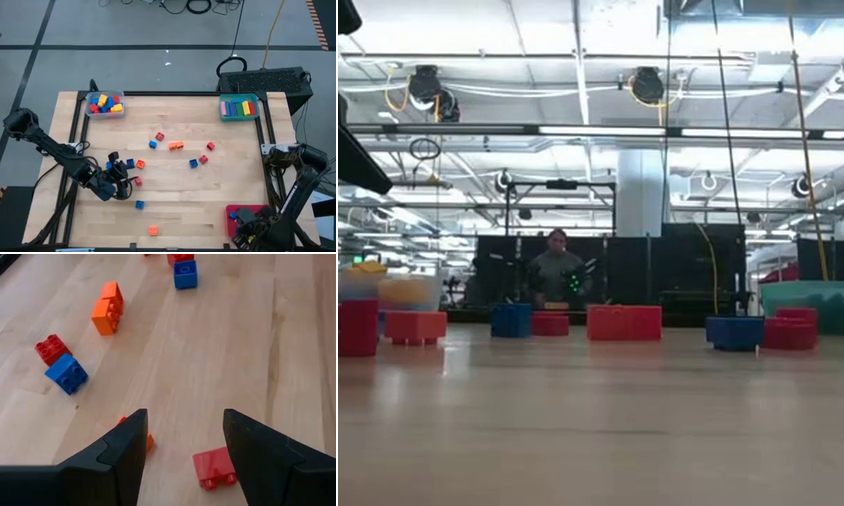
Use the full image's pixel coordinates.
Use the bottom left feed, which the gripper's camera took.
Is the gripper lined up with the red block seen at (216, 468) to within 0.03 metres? No.
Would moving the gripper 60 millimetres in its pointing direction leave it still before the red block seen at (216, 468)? No.
